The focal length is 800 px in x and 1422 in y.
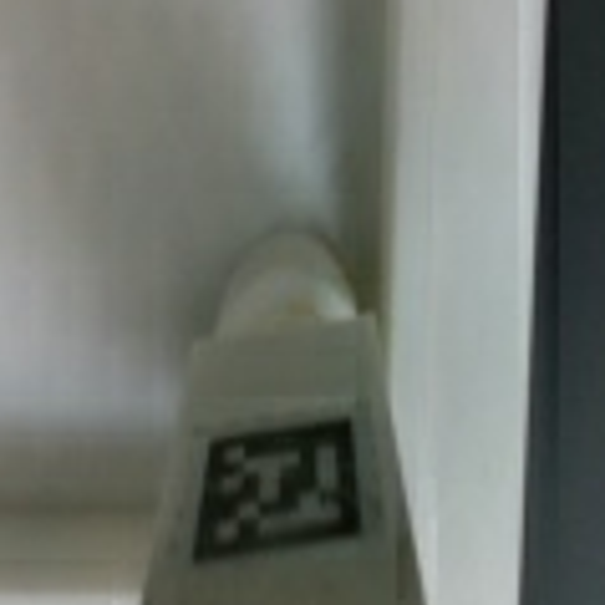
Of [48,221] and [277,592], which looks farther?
[48,221]

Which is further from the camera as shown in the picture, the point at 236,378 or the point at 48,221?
the point at 48,221

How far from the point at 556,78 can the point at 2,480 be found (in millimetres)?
127

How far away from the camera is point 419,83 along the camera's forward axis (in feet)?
0.469

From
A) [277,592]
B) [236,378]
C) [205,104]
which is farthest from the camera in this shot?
[205,104]

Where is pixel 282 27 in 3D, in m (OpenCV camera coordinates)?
(-0.004, -0.032, 0.165)

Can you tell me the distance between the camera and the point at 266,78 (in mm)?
166

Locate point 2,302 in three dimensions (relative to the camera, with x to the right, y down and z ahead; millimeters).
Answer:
(-61, 0, 169)

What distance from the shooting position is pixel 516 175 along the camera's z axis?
0.477ft

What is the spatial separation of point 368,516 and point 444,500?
0.060 m

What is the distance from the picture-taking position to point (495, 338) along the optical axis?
0.487ft

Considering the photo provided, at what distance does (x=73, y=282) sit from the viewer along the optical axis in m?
0.169

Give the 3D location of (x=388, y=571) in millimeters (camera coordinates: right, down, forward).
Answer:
(10, 17, 88)

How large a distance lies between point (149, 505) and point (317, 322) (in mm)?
60

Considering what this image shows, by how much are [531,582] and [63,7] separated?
12.4 centimetres

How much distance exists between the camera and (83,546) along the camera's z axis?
6.47 inches

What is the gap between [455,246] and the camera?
0.146 meters

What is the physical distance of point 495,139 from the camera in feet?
0.475

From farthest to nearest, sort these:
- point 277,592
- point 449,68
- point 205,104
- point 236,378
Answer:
1. point 205,104
2. point 449,68
3. point 236,378
4. point 277,592

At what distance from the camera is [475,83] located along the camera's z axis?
0.470 ft

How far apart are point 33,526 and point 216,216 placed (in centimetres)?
5.2

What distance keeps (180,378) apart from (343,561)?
0.087 meters
